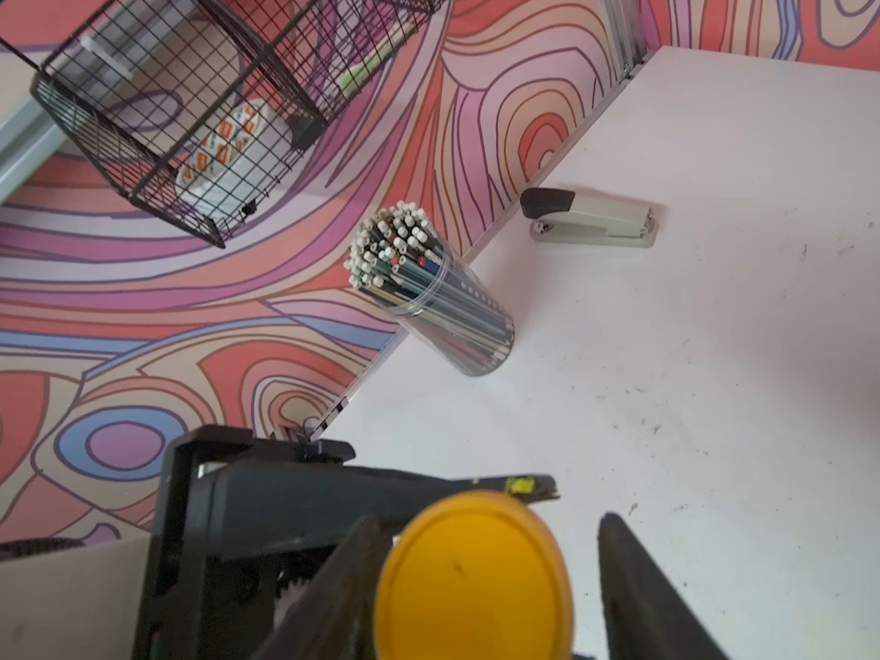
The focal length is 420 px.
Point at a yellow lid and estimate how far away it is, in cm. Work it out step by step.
Pixel: (444, 626)
Edges: (379, 583), (568, 583)
Span in the image = 568 - 379 = 189 px
Real span ≈ 3.0 cm
Distance = focal length * real span / span in the image = 420 * 3.0 / 189 = 6.7 cm
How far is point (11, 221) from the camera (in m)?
0.370
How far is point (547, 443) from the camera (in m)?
0.405
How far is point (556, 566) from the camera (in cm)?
6.8
